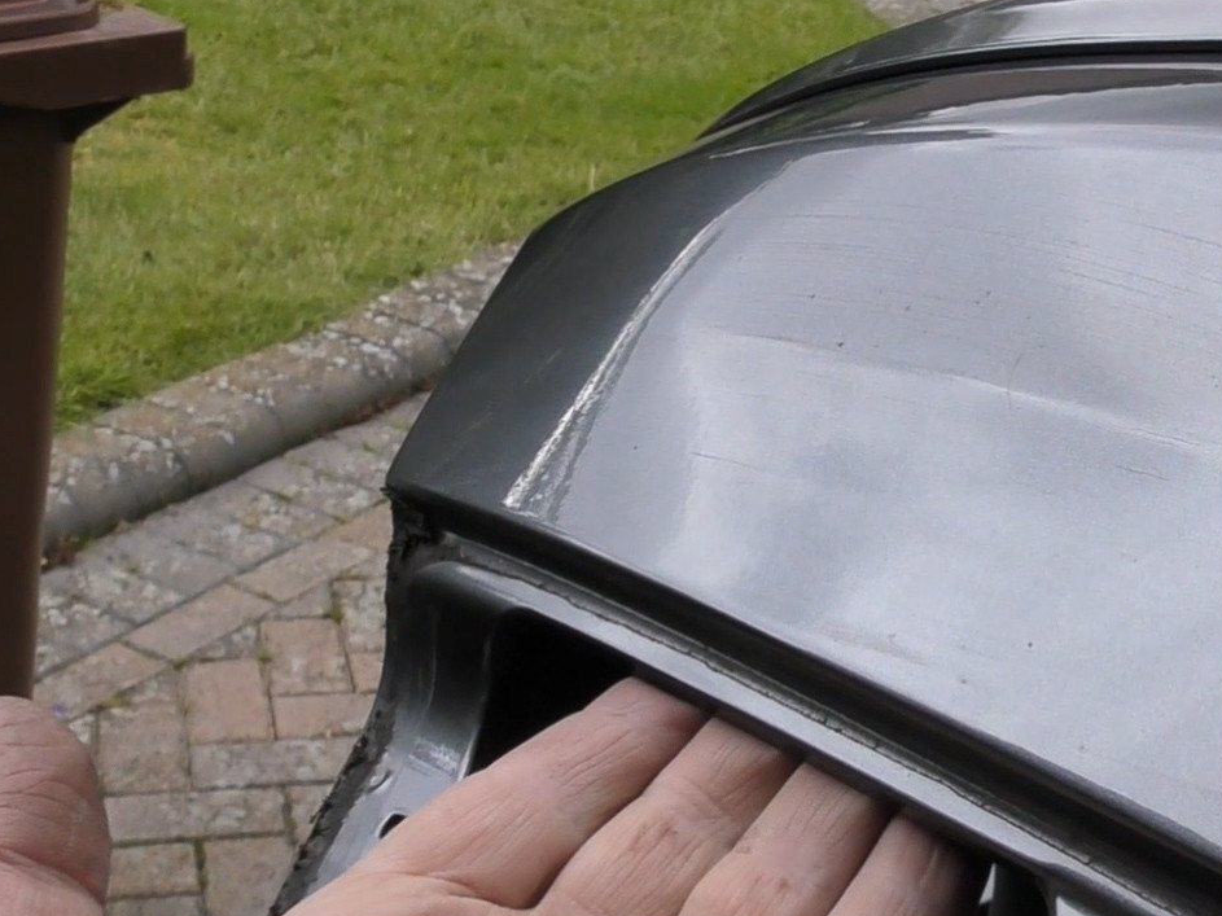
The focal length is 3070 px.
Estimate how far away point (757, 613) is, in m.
1.80
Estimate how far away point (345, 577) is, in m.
3.55
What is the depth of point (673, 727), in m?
1.90
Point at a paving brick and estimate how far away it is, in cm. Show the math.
Pixel: (192, 815)
Edges: (112, 818), (281, 810)
Size in the image = sqrt((281 - 112)^2 + (818 - 810)^2) = 169 px
True size: about 17.0 cm
Distance from the camera = focal length * true size / size in the image = 3070 * 17.0 / 169 = 308.8 cm
